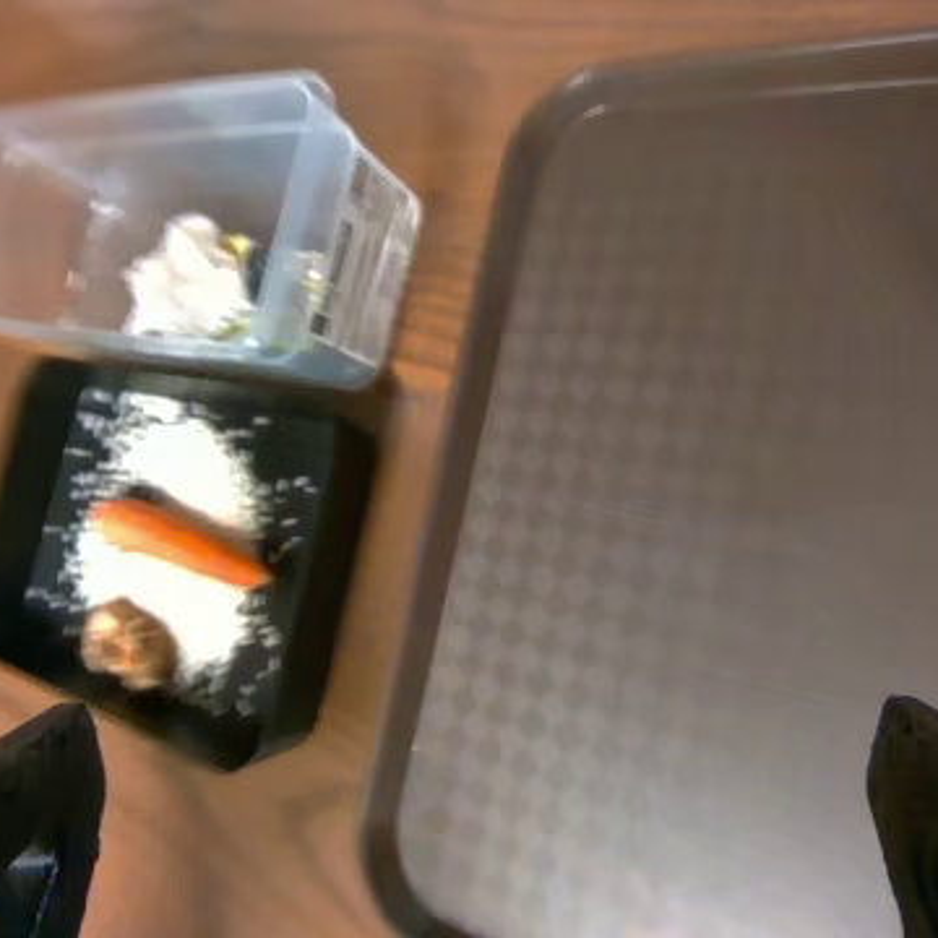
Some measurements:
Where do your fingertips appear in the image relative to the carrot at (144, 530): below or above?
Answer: below
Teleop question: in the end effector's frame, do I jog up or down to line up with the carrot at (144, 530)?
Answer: down
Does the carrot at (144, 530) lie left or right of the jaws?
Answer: left
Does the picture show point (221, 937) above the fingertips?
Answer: no
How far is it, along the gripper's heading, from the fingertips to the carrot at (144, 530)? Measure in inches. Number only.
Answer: 13.4
